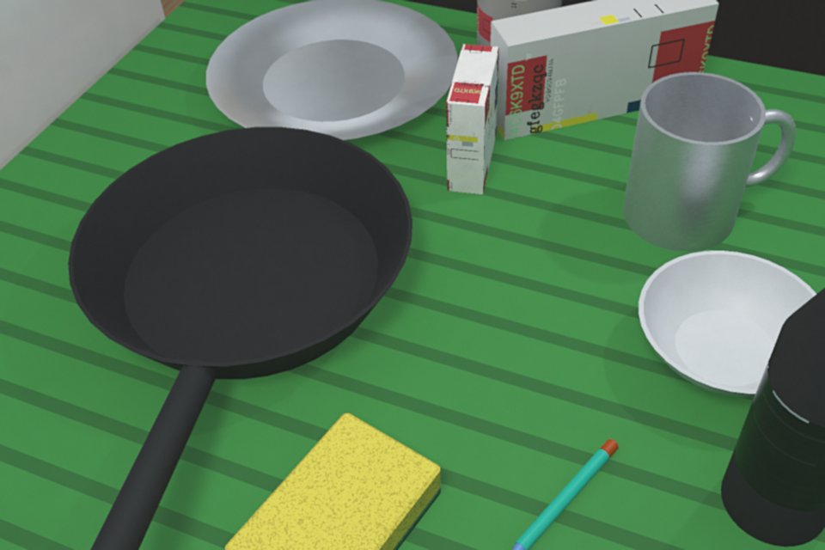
### Along the viewing direction, how far away is the bowl at (719,316)?
Options: 0.300 m | 0.630 m
0.630 m

### So how far away from us is the surface at (197,104) in this picture?
Options: 0.491 m | 0.831 m
0.831 m

### How far away does the surface at (452,117) sit from the point where this was shot?
Options: 1.232 m | 0.682 m
0.682 m

### Need depth of the box at (593,59) from the camera.
Options: 1.094 m | 0.744 m | 0.344 m | 0.506 m
0.744 m

### Tell which is farther away: the plate at (333,68) or the surface at (182,403).
Options: the plate at (333,68) | the surface at (182,403)
the plate at (333,68)

### Which has the larger depth value, the surface at (226,488) or the surface at (559,203)?
Options: the surface at (559,203) | the surface at (226,488)
the surface at (559,203)

